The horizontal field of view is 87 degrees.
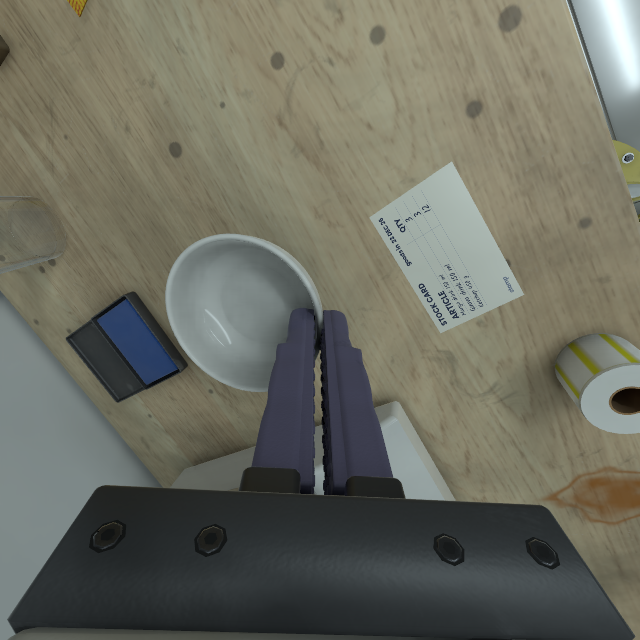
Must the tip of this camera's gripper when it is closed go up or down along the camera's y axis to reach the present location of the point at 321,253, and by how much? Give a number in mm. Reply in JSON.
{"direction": "up", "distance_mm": 65}

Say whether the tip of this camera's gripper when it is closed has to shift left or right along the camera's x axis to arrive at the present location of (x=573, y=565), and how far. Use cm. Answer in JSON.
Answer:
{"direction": "right", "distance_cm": 4.1}

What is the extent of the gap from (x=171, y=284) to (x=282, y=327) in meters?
0.061

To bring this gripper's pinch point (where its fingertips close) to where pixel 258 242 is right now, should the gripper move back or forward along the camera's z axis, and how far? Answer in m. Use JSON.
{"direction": "back", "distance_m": 0.021}

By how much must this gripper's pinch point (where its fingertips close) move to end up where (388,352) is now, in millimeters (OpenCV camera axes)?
(71, 31, 171)

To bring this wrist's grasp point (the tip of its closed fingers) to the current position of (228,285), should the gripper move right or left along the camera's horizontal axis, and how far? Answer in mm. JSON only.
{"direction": "left", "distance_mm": 49}

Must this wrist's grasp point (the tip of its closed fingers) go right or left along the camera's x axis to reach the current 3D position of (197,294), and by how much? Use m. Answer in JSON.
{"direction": "left", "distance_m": 0.067}

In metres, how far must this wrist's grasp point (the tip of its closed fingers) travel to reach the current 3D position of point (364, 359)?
0.191

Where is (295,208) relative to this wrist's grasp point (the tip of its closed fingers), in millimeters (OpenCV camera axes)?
(-21, -105, 139)

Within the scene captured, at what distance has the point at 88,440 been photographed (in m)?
0.472

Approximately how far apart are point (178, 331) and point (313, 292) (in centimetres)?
8.2

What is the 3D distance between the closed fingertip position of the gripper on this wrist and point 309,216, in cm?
17.0

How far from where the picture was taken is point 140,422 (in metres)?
0.482

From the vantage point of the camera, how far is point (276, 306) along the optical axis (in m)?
0.183

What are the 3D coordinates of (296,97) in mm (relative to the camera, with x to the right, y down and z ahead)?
(-19, -181, 273)

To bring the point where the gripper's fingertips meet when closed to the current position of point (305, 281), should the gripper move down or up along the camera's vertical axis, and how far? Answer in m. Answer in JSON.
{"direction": "up", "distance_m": 0.019}

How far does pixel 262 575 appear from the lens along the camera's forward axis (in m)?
0.047

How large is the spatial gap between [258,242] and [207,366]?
0.079 metres

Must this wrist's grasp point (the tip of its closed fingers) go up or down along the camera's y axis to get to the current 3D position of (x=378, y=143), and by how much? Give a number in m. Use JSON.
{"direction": "up", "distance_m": 0.145}

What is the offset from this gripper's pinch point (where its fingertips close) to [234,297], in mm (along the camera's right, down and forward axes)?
(-47, -15, 20)
